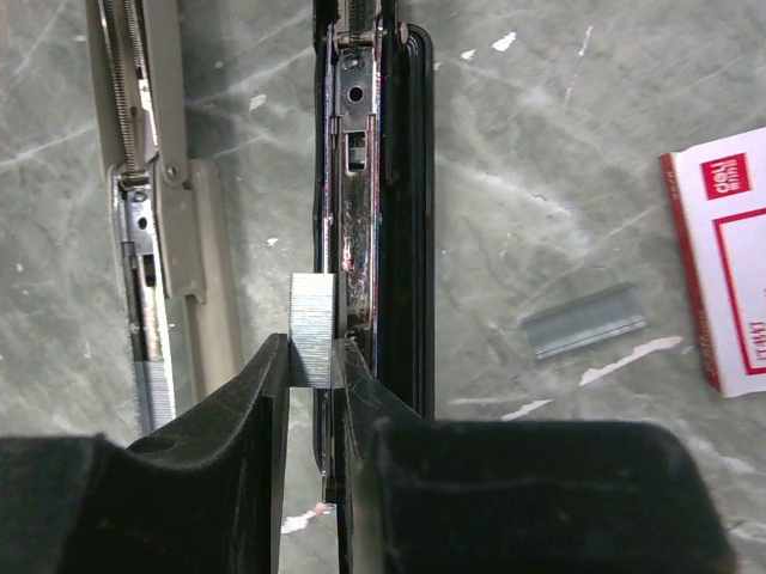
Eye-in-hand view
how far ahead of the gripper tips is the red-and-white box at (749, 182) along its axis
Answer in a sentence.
Projected onto the approach axis, the distance from the fingertips to the red-and-white box at (749, 182) comes to 2.3 cm.

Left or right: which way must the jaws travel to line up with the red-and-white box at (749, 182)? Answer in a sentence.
Relative to the gripper, the red-and-white box at (749, 182) is on the right.

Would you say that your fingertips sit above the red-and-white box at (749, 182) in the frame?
No.

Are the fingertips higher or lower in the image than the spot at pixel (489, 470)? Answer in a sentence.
In the image, the fingertips appear higher than the spot at pixel (489, 470).

